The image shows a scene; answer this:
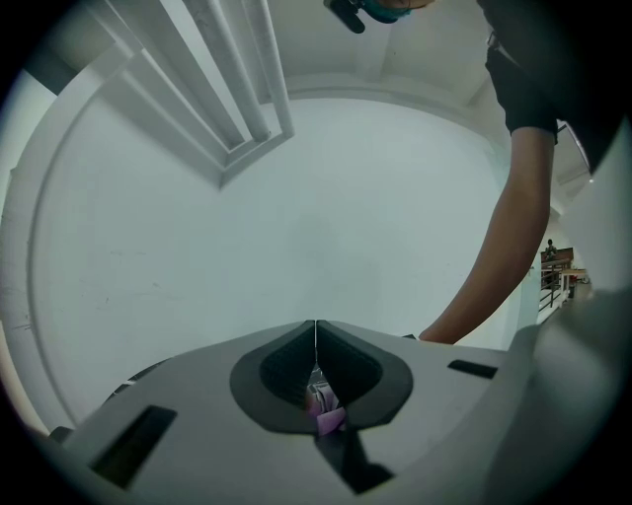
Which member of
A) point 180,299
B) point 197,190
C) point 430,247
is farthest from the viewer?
point 430,247

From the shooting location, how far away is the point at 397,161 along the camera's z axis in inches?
31.33

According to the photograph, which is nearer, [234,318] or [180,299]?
[180,299]

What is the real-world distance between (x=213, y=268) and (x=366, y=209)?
978 millimetres

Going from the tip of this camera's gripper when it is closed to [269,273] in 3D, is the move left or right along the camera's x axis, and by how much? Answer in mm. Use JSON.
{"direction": "left", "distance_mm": 272}

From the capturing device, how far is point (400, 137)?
802 millimetres

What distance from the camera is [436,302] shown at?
739mm

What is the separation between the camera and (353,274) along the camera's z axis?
78.2cm

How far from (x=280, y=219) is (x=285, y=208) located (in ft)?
0.23

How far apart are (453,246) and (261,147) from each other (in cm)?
141.5

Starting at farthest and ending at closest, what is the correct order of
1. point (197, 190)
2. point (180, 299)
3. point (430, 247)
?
point (430, 247) > point (197, 190) > point (180, 299)

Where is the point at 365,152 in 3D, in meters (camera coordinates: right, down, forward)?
(0.310, -0.620, 0.811)

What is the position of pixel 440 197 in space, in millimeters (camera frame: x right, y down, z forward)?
(803, -344, 768)

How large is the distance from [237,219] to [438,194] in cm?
127.9

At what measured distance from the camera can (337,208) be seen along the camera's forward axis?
806mm

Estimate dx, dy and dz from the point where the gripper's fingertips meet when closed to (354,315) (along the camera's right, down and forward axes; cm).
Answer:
(19.8, 30.0, 65.8)

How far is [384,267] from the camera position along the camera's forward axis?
2.542ft

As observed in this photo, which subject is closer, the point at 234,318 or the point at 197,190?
the point at 197,190

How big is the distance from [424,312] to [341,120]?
1361 mm

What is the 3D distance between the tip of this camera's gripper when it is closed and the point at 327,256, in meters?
0.69

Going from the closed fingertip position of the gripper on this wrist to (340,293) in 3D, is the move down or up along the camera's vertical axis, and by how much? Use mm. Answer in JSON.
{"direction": "down", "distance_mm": 176}

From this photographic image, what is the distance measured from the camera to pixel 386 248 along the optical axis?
0.78 m

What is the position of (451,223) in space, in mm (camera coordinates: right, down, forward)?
(869, -178, 756)

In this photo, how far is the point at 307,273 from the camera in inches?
31.31

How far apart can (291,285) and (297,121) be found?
1.10 m

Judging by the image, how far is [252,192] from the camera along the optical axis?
2.739 feet
